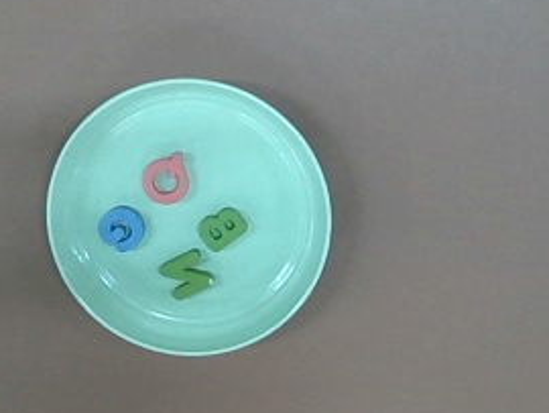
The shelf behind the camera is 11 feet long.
- How far is it from point (208, 271) over to the green plate located at (269, 167), in centimetres?
- 9 cm.
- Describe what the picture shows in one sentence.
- A round, light green plate holding one pink, one blue and two green letter-shaped pieces sits on a plain brownish-grey surface.
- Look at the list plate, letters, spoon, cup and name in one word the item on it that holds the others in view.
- Plate
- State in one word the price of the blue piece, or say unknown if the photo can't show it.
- Unknown
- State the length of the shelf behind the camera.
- The shelf behind the camera is 11 feet long.
- What distance separates point (226, 21) from point (212, 291), in centimetres?
- 19 cm.
- Find the depth of the green plate located at (269, 167). [centimetres]
- 56 cm.
- how far away is point (212, 291) from the camera in this shot
[centimetres]
- 58 cm.
